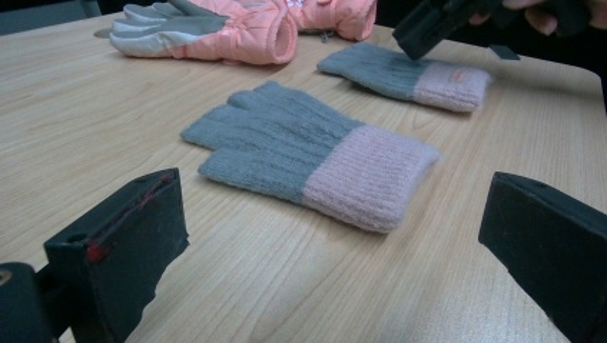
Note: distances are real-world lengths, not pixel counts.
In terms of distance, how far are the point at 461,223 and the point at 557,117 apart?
0.175 meters

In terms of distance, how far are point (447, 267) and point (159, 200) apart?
130mm

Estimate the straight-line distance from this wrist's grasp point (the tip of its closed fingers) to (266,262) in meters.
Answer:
0.054

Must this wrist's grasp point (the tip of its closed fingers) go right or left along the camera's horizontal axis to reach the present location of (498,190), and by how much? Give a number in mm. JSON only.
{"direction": "right", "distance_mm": 43}

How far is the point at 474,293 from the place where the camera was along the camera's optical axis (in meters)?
0.136

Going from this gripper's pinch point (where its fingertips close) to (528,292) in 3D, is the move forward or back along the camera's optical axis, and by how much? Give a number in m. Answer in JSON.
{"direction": "back", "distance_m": 0.037}

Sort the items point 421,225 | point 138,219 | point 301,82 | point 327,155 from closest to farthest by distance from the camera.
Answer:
point 138,219 < point 421,225 < point 327,155 < point 301,82

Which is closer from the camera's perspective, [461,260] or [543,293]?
[543,293]

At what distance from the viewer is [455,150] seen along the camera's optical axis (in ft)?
0.715

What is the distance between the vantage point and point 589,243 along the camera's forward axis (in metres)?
0.061

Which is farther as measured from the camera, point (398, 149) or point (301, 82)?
point (301, 82)

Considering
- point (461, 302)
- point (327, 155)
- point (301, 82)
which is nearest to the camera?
point (461, 302)

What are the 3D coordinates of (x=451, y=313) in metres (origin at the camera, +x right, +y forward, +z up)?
(0.062, 0.129, -0.059)

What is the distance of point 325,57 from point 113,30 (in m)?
0.237

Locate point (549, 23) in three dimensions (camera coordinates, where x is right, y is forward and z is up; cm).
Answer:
(20.9, 26.2, 12.6)

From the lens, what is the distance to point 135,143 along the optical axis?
8.39 inches

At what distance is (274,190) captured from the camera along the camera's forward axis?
17.2 centimetres

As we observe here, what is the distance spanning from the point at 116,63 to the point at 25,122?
0.117m

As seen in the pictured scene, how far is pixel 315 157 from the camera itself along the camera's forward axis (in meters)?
0.185

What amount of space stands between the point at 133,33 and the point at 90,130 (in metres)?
0.153

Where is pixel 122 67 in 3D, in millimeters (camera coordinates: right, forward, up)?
(-182, 310, 105)

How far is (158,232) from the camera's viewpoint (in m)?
0.077

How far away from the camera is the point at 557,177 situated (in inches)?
7.82

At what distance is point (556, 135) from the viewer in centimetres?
23.8

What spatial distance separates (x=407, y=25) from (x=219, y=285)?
27.0 centimetres

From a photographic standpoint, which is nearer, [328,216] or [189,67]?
[328,216]

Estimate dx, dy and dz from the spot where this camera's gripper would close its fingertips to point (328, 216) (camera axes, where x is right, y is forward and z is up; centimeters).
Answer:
(0.4, 5.5, -1.7)
